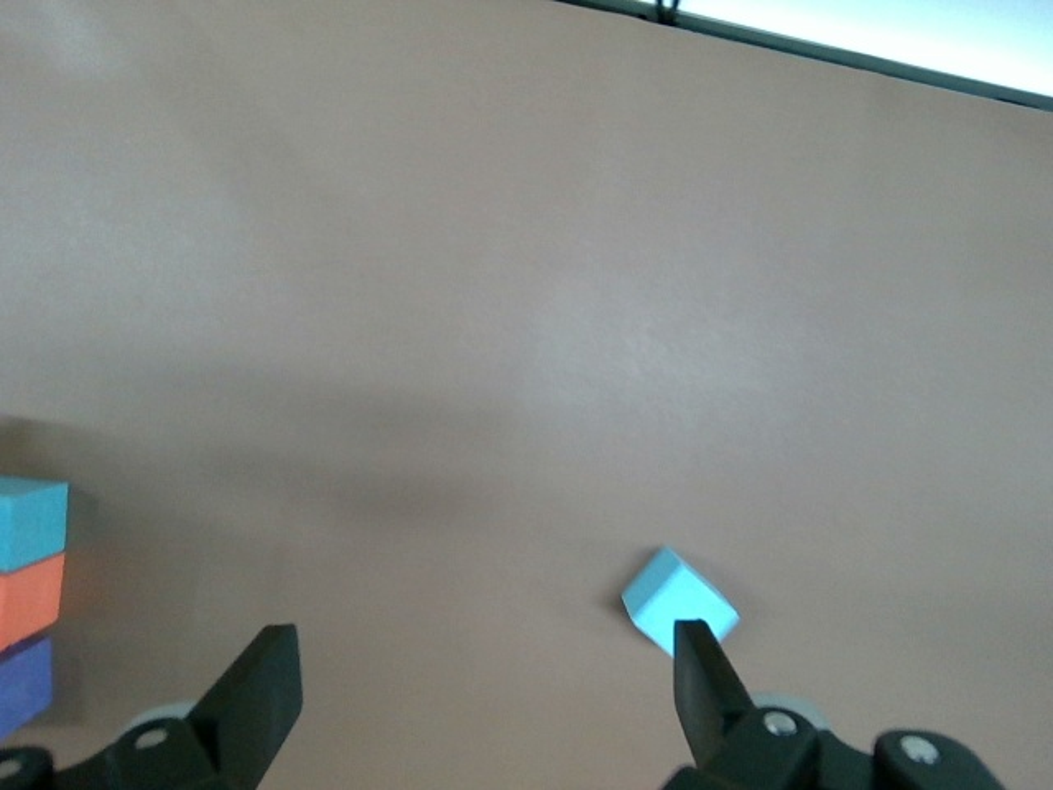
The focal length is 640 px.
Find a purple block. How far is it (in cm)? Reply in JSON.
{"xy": [30, 670], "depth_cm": 51.1}
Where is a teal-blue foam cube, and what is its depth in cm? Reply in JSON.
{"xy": [667, 593], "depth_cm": 48.5}
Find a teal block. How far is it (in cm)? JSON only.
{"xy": [30, 502], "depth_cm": 49.2}
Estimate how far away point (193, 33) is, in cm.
52.0
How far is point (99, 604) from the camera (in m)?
0.538
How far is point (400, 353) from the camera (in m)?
0.533
